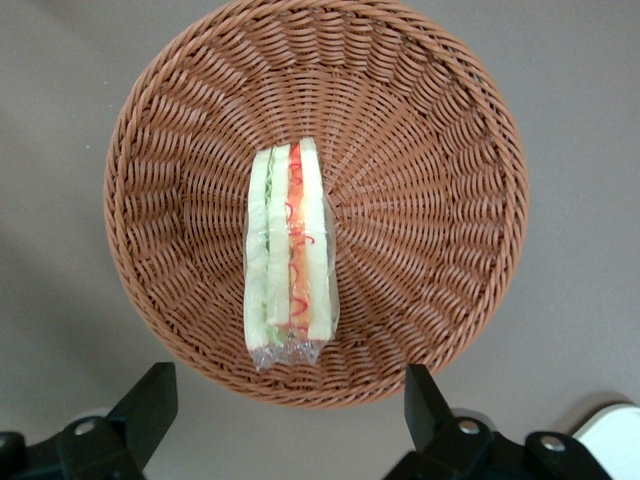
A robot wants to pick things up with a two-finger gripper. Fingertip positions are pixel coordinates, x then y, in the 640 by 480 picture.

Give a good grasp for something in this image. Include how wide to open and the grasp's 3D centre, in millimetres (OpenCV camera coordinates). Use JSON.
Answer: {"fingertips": [[219, 299], [363, 270]], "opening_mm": 88, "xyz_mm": [-19, 24, 230]}

